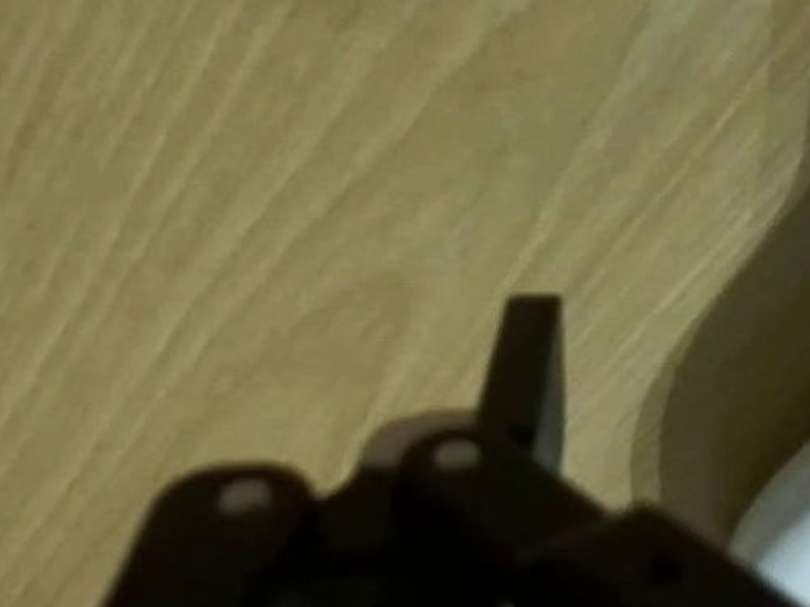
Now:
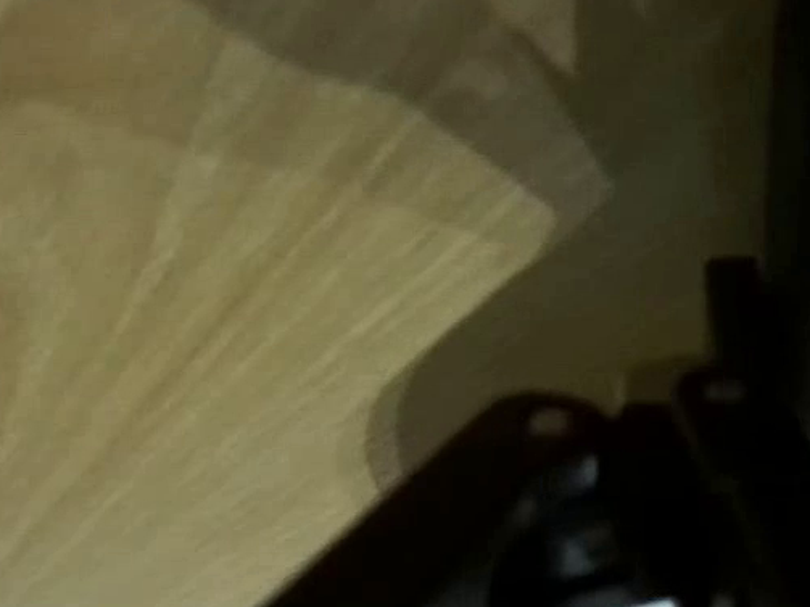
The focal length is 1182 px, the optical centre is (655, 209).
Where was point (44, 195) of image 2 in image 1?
[471, 184]
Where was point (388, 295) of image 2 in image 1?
[700, 258]
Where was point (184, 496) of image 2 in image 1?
hidden
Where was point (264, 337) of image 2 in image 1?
[594, 317]
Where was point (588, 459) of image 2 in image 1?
on the gripper
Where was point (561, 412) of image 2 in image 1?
on the gripper
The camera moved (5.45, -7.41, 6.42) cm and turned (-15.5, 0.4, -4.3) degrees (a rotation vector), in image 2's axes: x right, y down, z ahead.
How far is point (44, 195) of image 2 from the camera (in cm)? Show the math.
In image 1: (471, 184)
Lens distortion: small
Corrected for the turn = (471, 184) rotated by (15.5, -0.4, 4.3) degrees = (469, -161)
Shift in x = 469 − 44 = 425 px
Pixels from centre = 469 − 655 = -186 px
Depth = (focal length × move right − pixels from centre × move ahead) ÷ shift = (1182 × 5.45 − (-186) × 6.42) ÷ 425 = (6441.9 − (-1194.12)) ÷ 425 = 7636.02 ÷ 425 = 18.0 cm
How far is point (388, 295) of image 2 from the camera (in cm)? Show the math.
In image 1: (700, 258)
Lens distortion: small
Corrected for the turn = (700, 258) rotated by (15.5, -0.4, 4.3) degrees = (701, -63)
Shift in y = -63 − 295 = -358 px
Pixels from centre = -63 − 209 = -272 px
Depth = (focal length × move down − pixels from centre × move ahead) ÷ shift = (1182 × (-7.41) − (-272) × 6.42) ÷ (-358) = (-8758.62 − (-1746.24)) ÷ (-358) = -7012.38 ÷ (-358) = 19.6 cm
